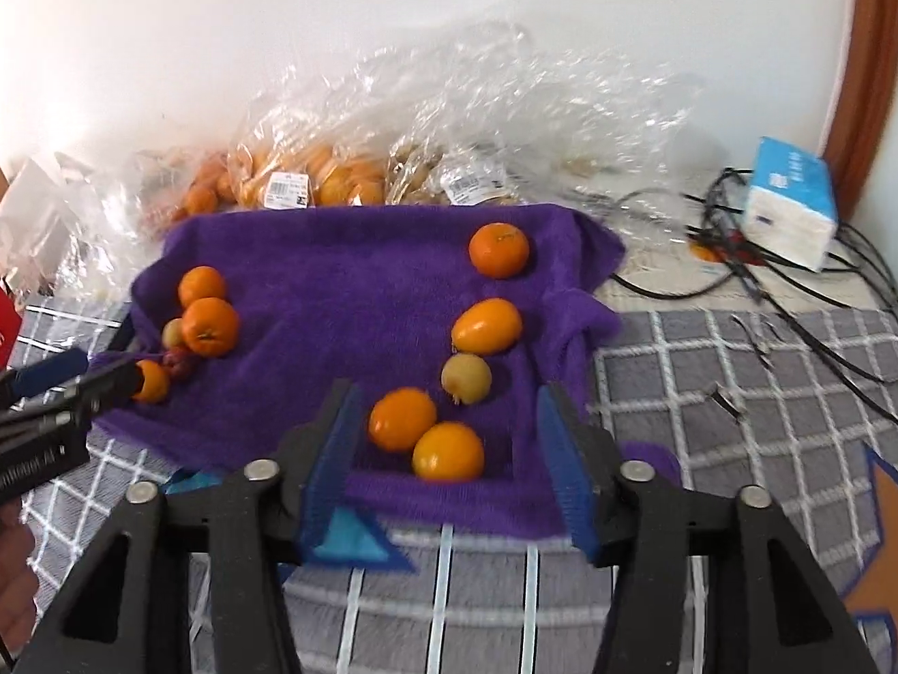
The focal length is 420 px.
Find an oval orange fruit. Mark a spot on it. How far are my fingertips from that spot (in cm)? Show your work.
Where the fingertips would meet: pixel (452, 398), depth ~ 12.9 cm
Oval orange fruit: pixel (499, 247), depth ~ 28.2 cm
Forward = object depth - fingertip depth = 28.2 - 12.9 = 15.3 cm
Right of the fingertips ~ 3.3 cm
Down from the fingertips ~ -6.0 cm
Straight-line distance = sqrt(forward**2 + right**2 + down**2) = sqrt(15.3**2 + 3.3**2 + (-6.0)**2) = 16.8 cm
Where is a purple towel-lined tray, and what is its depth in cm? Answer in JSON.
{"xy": [336, 294], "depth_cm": 29.9}
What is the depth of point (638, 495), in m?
0.066
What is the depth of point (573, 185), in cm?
35.1
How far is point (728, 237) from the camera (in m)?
0.297
